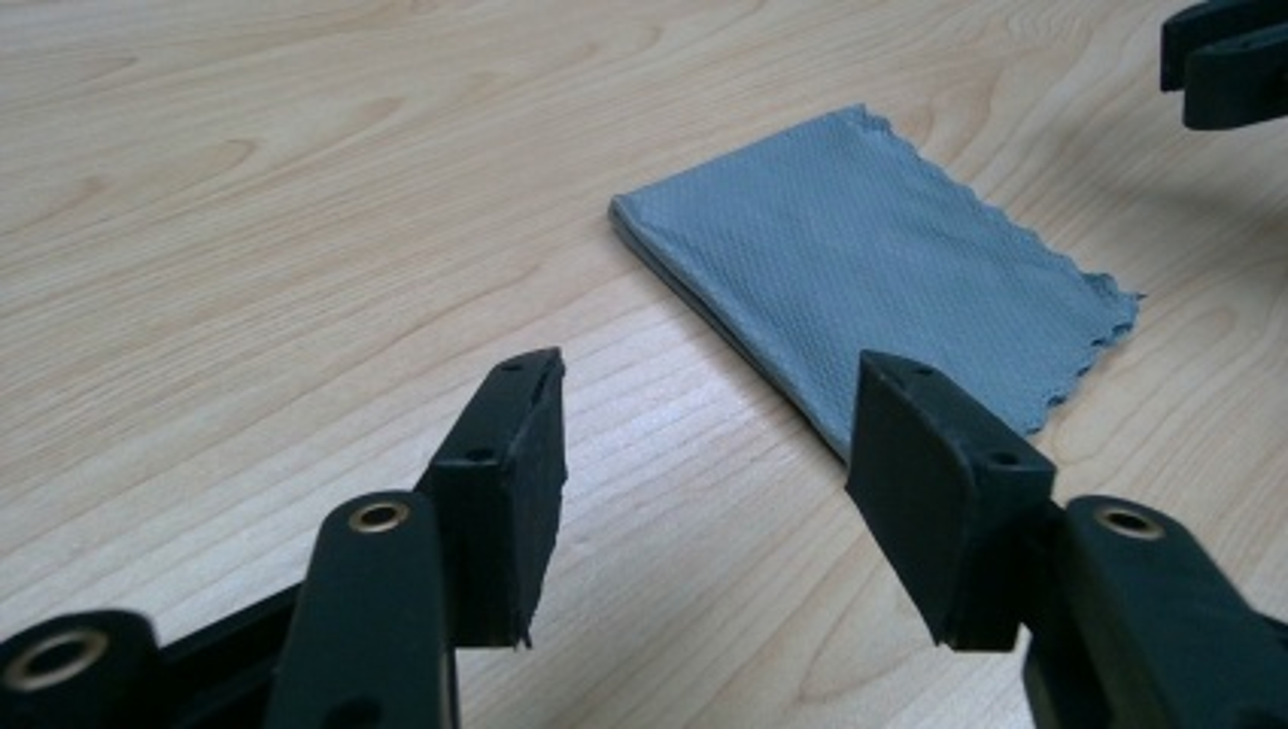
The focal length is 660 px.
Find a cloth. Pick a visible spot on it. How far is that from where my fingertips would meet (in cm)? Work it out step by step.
Where the fingertips would meet: pixel (700, 408), depth ≈ 11.4 cm
Cloth: pixel (873, 280), depth ≈ 20.1 cm
Forward = object depth − fingertip depth = 20.1 − 11.4 = 8.7 cm
Right of the fingertips ≈ 6.0 cm
Down from the fingertips ≈ -3.3 cm
Distance = √(forward² + right² + down²) = √(8.7² + 6.0² + (-3.3)²) = 11.1 cm
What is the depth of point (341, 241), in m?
0.190
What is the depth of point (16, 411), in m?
0.148
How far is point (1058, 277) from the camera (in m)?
0.211
